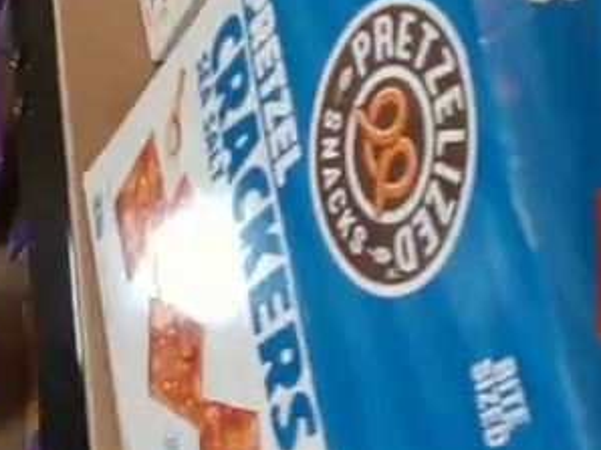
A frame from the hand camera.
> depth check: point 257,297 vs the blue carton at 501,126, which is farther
point 257,297
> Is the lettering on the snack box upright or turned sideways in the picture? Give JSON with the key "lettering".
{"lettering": "turned sideways"}
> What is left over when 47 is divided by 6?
A remainder of 5
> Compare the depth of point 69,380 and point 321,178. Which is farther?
point 69,380
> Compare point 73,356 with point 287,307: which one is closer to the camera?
point 287,307
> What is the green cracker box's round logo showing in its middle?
The box is blue and white rather than green, and its round logo shows an orange pretzel twist.
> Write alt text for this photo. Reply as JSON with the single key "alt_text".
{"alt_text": "Close-up of a tilted blue and white box of sea salt pretzel crackers with a round brown logo and bright glare on its white part"}
